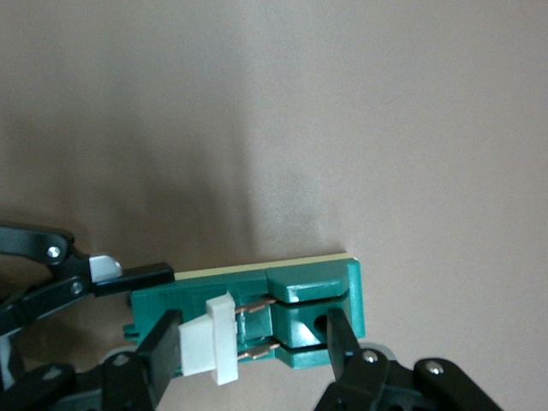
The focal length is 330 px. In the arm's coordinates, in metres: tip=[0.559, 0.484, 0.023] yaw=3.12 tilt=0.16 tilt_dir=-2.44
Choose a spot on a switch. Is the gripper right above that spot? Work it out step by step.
Switch: pixel (312, 287)
Spot straight below the gripper: (254, 326)
Error right in the picture ~ 0.027 m
Error up in the picture ~ 0.023 m
Picture right, in the arm's axes = (cos(yaw), sin(yaw)) = (cos(3.12), sin(3.12)) = (-1.000, 0.022)
Picture up, in the arm's axes = (-sin(yaw), cos(yaw)) = (-0.022, -1.000)
Move = error right * picture right + error up * picture up = 0.027 * (-1.000, 0.022) + 0.023 * (-0.022, -1.000) = (-0.028, -0.022) m
Target = tip + move = (0.559, 0.484) + (-0.028, -0.022) = (0.531, 0.462) m
Distance to move = sqrt((-0.028)**2 + (-0.022)**2) = 0.036 m
Lined up (within 0.02 m)? 0.036 >= 0.02, so no
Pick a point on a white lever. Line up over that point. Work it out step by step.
White lever: pixel (209, 337)
Spot straight below the gripper: (254, 326)
Error right in the picture ~ -0.021 m
Error up in the picture ~ 0.003 m
Picture right, in the arm's axes = (cos(yaw), sin(yaw)) = (cos(3.12), sin(3.12)) = (-1.000, 0.022)
Picture up, in the arm's axes = (-sin(yaw), cos(yaw)) = (-0.022, -1.000)
Move = error right * picture right + error up * picture up = -0.021 * (-1.000, 0.022) + 0.003 * (-0.022, -1.000) = (0.021, -0.003) m
Target = tip + move = (0.559, 0.484) + (0.021, -0.003) = (0.580, 0.481) m
Distance to move = sqrt(0.021**2 + (-0.003)**2) = 0.021 m
Lined up before moving (within 0.02 m)? 0.021 >= 0.02, so no
